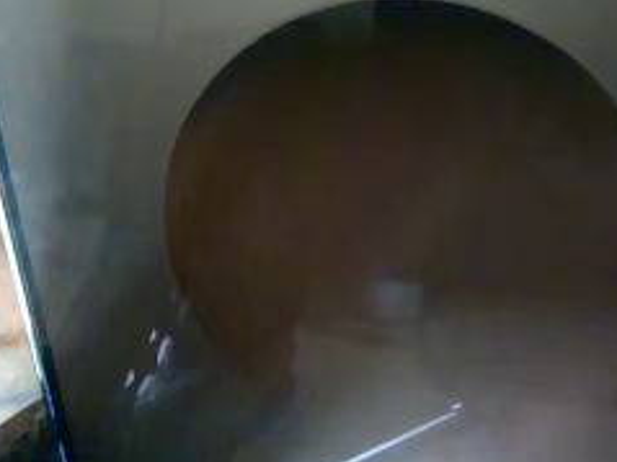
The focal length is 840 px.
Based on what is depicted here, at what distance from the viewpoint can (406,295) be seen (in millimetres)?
80

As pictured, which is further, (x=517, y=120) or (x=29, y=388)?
(x=29, y=388)

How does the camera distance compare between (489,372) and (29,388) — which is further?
(29,388)

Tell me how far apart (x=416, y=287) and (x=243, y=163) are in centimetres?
2.0

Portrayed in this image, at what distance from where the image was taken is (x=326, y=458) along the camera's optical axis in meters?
0.09

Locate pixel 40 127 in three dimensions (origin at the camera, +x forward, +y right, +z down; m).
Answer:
(0.082, -0.024, -0.010)

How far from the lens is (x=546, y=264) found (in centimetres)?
7.6

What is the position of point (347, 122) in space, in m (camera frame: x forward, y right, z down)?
(0.075, 0.004, -0.010)

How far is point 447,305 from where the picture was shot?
7.9 cm

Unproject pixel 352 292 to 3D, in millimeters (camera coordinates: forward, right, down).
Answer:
(81, 4, 6)

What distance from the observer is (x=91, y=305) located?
0.09m

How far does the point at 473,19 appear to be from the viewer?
0.07 m

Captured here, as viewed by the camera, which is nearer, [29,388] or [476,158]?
[476,158]

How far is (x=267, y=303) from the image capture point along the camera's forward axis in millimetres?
84

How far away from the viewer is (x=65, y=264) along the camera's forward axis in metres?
0.09

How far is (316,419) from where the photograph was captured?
8.9 centimetres

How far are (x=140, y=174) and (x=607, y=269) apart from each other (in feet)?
0.14

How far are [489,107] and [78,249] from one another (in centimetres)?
4.2

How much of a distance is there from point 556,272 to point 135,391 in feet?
0.15

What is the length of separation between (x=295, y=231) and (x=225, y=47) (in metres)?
0.02
